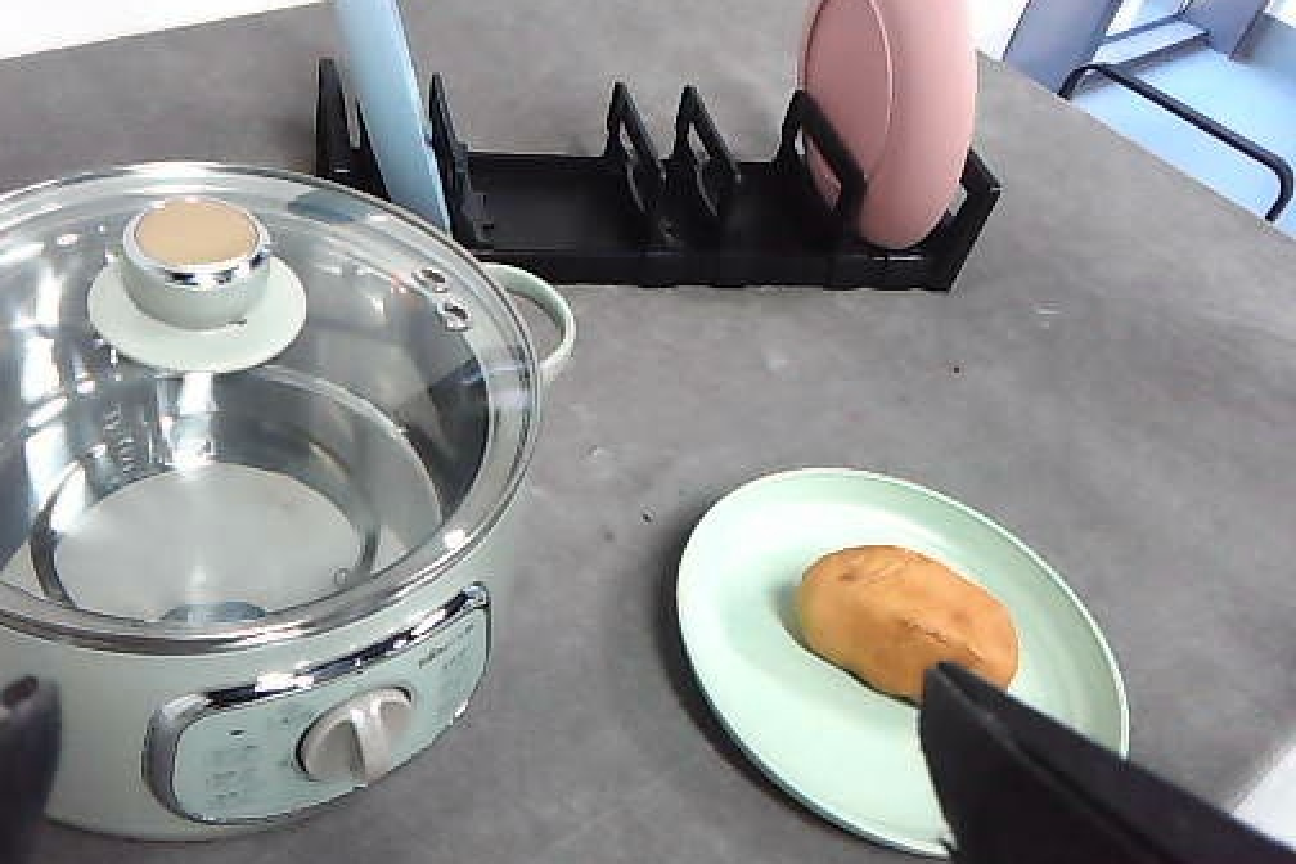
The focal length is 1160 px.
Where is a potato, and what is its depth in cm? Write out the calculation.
Location: (888, 613)
Edge pixels: (877, 688), (939, 564)
Size in the image = sqrt((939 - 877)^2 + (688 - 564)^2) = 139 px
Actual size: about 6.1 cm
Depth = focal length * actual size / size in the image = 1160 * 6.1 / 139 = 50.9 cm
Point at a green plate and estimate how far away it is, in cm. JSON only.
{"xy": [837, 741], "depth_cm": 50.6}
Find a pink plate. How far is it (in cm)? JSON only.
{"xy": [888, 60], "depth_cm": 65.1}
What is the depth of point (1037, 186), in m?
0.882
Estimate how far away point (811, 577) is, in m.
0.536
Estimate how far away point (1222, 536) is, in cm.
64.0
